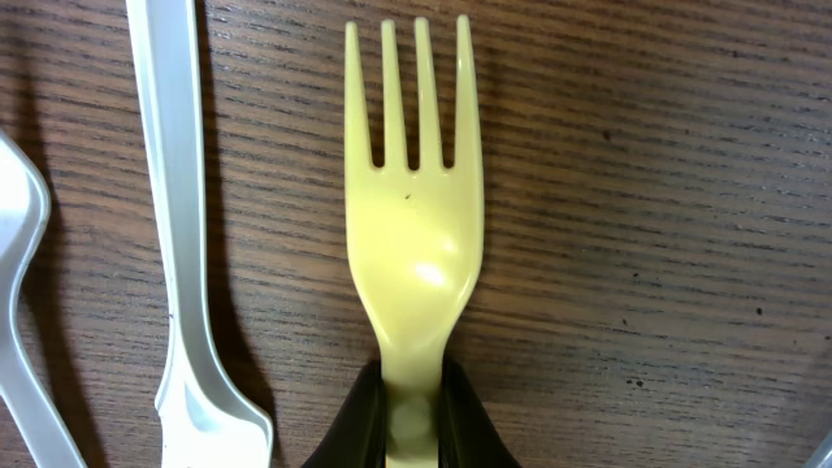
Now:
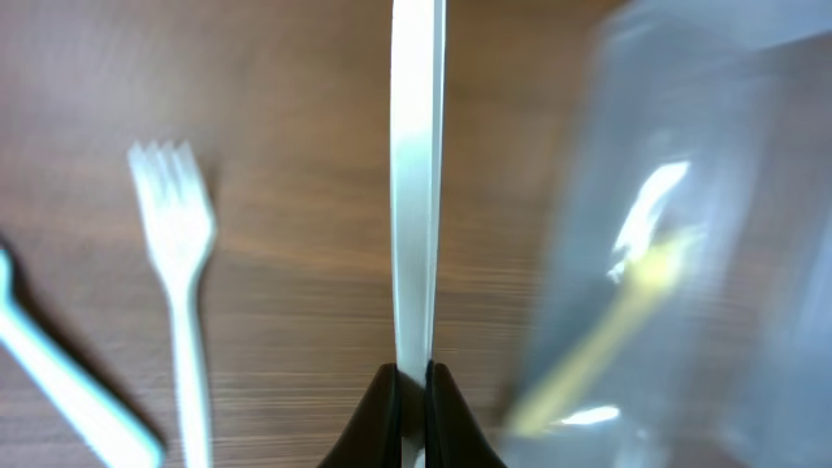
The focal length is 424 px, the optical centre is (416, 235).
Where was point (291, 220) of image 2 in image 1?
[238, 174]
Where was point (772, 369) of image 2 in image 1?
out of view
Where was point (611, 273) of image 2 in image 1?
out of view
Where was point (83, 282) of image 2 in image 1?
out of view
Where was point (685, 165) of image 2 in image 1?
out of view
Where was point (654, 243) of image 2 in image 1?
out of view
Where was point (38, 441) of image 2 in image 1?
out of view
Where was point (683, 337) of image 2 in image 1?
out of view
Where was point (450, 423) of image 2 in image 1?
on the gripper
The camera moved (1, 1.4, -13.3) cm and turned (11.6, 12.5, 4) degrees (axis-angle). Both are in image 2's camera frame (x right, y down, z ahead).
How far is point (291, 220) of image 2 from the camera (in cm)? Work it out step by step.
Match in image 1: (238, 174)
Lens distortion: small
Without the rotation = (238, 174) rotated by (-11.6, -12.5, -4) degrees = (116, 276)
Disparity in x = 116 - 291 = -175 px
Pixels from centre = 116 - 416 = -300 px
Depth = (focal length · move right - pixels from centre · move ahead) / disparity = (424 · 1 - (-300) · (-13.3)) / (-175) = (424 - 3990) / (-175) = -3566 / (-175) = 20.4 cm
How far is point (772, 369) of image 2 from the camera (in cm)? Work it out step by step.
Match in image 1: out of view, so can't triangulate
Depth by eye ≈ 29.2 cm
